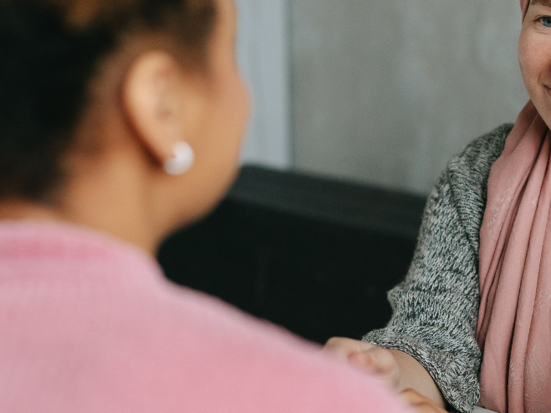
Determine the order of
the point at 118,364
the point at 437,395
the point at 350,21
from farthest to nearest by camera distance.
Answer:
1. the point at 350,21
2. the point at 437,395
3. the point at 118,364

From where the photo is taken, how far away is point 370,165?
3.45m

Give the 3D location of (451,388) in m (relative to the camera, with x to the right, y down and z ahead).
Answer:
(0.23, 0.23, 1.52)

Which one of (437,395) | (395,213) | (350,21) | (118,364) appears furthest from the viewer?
(350,21)

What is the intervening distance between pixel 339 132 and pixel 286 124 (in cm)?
25

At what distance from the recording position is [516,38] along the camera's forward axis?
9.28 feet

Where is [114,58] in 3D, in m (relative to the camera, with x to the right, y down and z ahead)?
(-0.07, -0.07, 0.55)

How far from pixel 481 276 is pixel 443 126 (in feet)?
5.03

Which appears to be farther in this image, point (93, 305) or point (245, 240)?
point (245, 240)

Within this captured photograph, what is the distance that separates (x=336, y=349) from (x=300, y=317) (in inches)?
66.5

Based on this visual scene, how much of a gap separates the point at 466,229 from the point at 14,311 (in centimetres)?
122

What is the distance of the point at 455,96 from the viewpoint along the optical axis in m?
3.06

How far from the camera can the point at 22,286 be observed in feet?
1.70

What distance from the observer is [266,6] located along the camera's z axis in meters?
3.61

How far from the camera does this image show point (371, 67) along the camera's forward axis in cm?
336

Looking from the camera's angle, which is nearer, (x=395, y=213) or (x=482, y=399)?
(x=482, y=399)

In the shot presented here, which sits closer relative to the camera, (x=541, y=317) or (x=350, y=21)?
(x=541, y=317)

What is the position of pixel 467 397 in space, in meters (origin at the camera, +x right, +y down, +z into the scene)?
(0.25, 0.25, 1.56)

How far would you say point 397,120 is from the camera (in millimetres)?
3294

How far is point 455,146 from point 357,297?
512 millimetres

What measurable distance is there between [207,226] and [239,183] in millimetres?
157

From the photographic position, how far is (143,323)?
501mm

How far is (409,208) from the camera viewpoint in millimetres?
2897
